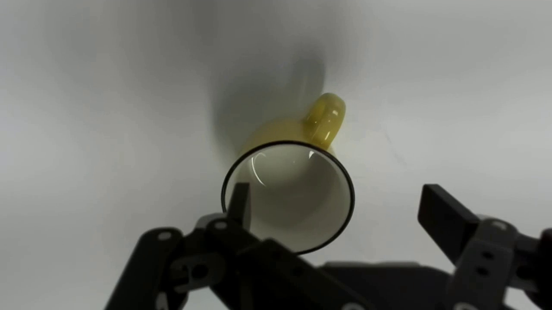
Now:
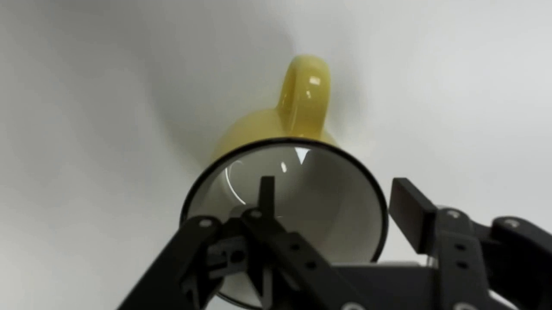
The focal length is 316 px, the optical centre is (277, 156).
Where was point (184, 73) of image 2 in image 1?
out of view
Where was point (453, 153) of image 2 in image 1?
out of view
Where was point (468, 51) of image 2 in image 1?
out of view
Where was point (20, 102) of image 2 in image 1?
out of view
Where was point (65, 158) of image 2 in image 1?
out of view
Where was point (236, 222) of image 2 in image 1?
on the gripper
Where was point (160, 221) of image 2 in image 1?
[371, 39]
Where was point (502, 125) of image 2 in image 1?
out of view
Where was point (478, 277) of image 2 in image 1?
on the gripper
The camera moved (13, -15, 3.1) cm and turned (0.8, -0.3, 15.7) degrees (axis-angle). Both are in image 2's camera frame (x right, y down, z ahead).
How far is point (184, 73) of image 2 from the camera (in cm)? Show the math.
In image 1: out of view, so can't triangulate
Depth ≈ 18.3 cm
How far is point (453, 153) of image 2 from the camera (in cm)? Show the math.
In image 1: out of view, so can't triangulate
Depth ≈ 21.9 cm
